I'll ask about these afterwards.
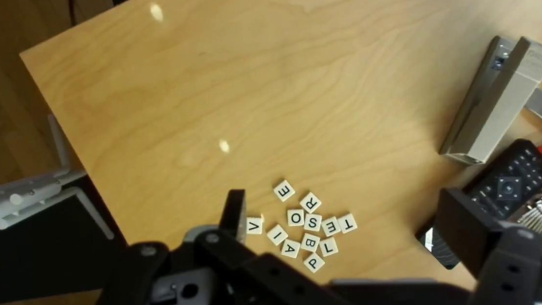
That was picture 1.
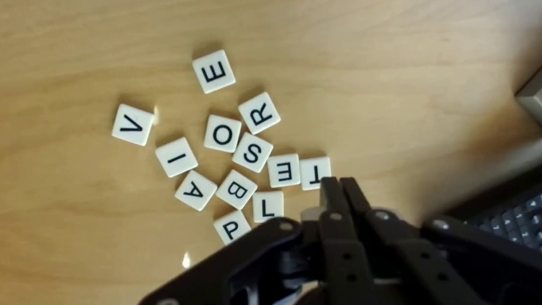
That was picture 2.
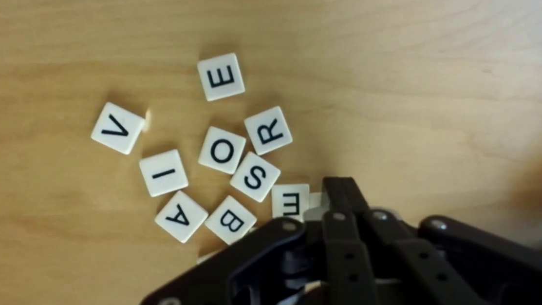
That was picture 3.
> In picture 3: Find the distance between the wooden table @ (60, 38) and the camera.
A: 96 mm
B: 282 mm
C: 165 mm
C
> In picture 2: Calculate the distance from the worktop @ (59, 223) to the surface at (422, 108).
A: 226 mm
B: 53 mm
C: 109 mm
A
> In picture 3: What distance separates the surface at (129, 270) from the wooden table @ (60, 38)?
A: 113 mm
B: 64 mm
A
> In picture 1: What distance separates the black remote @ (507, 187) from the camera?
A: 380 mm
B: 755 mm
A
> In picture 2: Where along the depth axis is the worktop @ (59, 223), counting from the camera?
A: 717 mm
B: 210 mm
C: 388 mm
B
